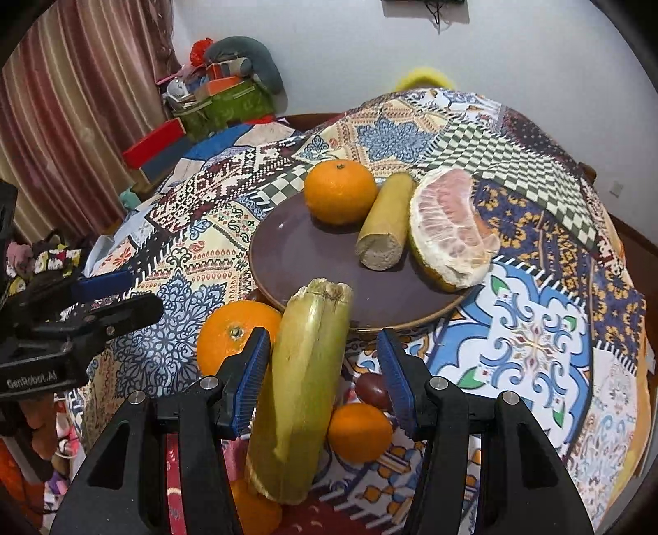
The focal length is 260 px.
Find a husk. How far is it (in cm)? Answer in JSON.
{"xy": [382, 236], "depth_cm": 16.9}
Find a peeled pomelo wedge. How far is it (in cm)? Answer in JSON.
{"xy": [453, 244], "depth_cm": 14.8}
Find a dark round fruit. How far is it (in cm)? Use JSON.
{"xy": [371, 391], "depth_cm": 12.5}
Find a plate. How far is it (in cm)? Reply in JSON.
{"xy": [293, 250], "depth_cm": 21.5}
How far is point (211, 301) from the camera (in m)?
0.204
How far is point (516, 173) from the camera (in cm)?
24.0
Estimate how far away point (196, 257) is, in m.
0.225
